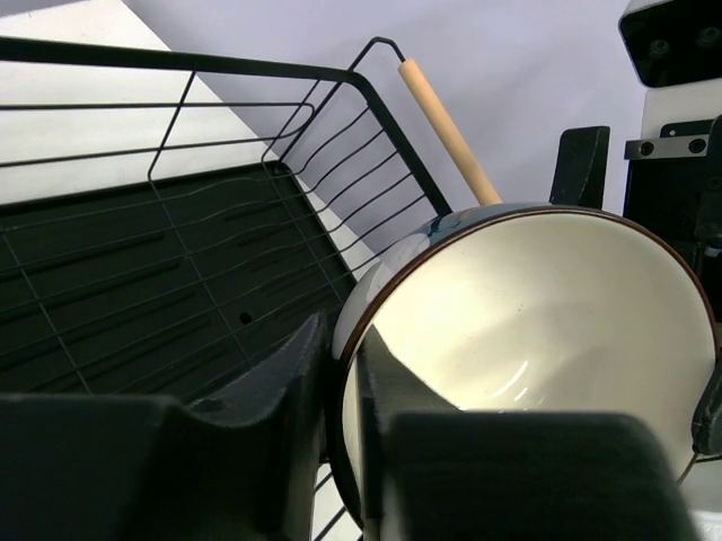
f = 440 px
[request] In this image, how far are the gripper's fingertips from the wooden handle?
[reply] 304 millimetres.
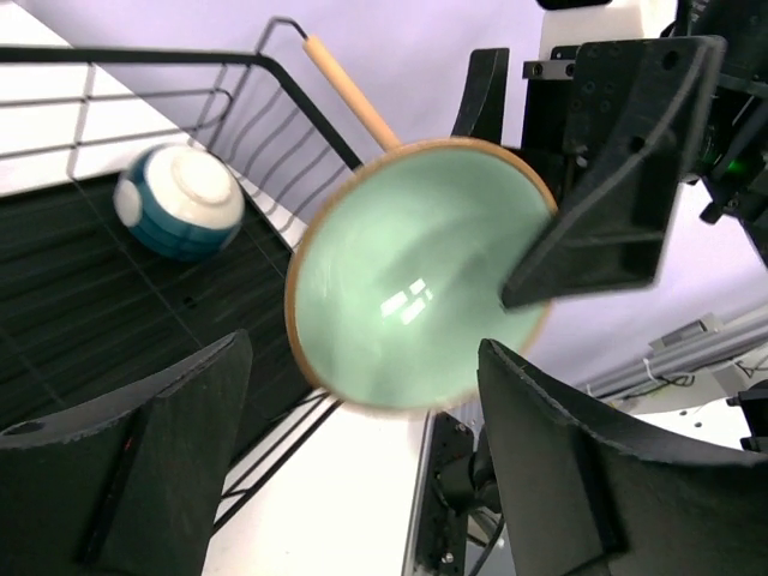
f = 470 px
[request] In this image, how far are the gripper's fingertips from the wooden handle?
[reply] 410 millimetres.
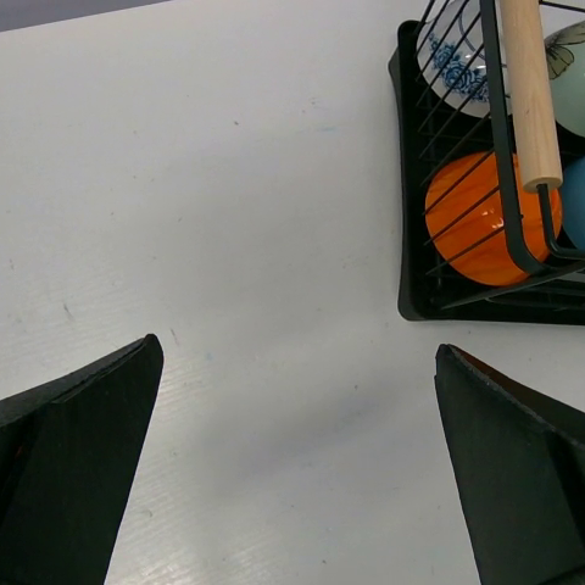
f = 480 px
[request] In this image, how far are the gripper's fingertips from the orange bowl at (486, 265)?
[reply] 271 millimetres.
